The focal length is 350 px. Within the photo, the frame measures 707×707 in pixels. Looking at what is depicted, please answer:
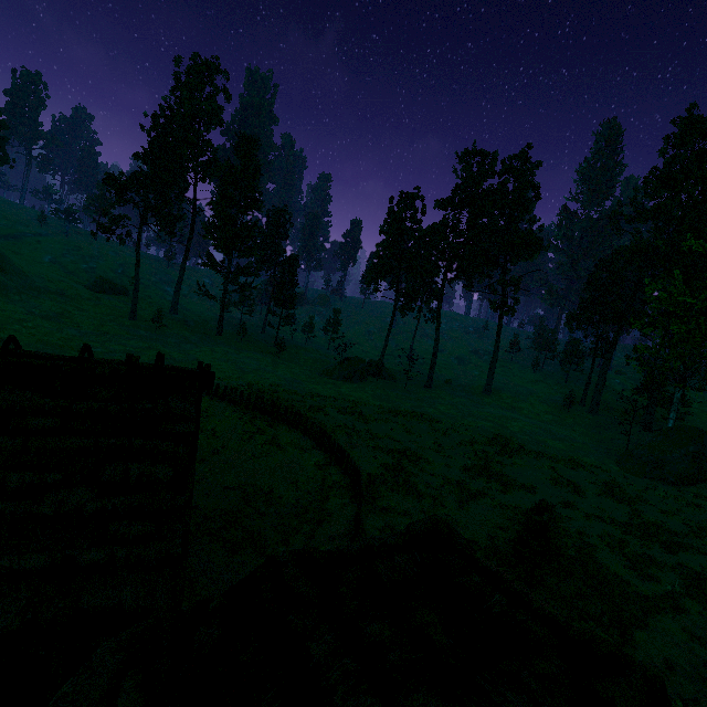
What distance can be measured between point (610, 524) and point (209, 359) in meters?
42.0

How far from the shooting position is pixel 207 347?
51406mm

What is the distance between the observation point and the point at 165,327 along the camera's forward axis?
5491 centimetres

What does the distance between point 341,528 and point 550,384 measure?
203 feet

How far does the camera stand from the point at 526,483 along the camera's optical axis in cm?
2575

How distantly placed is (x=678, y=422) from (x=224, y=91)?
9167 centimetres

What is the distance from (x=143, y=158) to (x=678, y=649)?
2697 inches

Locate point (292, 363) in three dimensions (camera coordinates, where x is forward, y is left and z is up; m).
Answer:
(56.09, 9.73, -1.67)

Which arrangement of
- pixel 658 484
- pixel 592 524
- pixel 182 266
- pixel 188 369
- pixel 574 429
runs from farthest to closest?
pixel 182 266 > pixel 574 429 > pixel 658 484 > pixel 592 524 > pixel 188 369

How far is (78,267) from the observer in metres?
66.7

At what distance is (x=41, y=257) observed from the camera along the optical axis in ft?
211

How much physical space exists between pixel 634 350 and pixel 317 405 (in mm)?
51347

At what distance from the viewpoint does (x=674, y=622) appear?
44.3 feet

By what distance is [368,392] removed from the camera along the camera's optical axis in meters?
44.5

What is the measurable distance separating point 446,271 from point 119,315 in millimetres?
49044

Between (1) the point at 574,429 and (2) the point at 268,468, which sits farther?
(1) the point at 574,429

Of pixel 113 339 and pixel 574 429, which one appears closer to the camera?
pixel 113 339

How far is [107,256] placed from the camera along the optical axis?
250 feet

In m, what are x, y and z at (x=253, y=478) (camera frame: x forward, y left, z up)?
(20.73, 5.86, -7.35)

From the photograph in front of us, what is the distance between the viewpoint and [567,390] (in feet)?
210

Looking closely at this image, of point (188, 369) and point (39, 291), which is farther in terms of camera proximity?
point (39, 291)

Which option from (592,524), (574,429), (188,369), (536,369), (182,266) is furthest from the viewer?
(536,369)

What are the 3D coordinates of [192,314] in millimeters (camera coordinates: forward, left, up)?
(69312, 31516, 7689)
